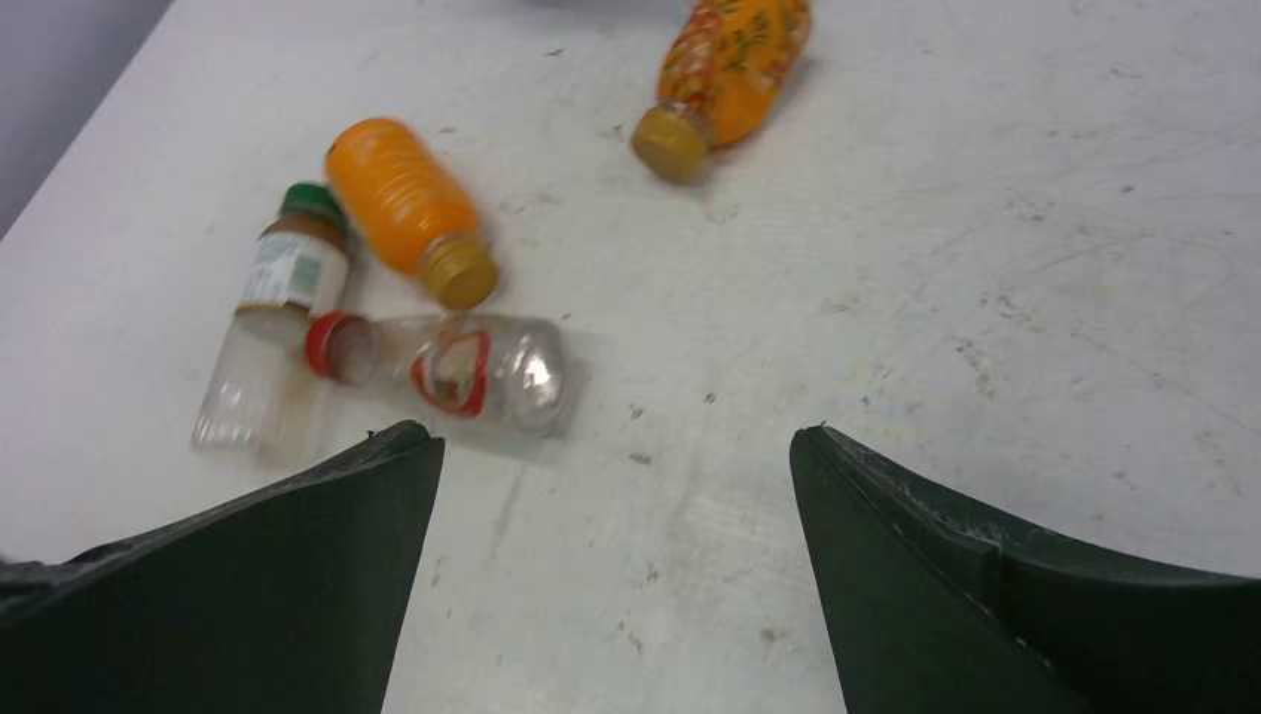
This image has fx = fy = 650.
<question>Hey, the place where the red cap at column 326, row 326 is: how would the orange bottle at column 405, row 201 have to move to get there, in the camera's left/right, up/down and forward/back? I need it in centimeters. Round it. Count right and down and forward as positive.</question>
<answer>-4, 7, 0</answer>
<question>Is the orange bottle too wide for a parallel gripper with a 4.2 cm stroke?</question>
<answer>yes</answer>
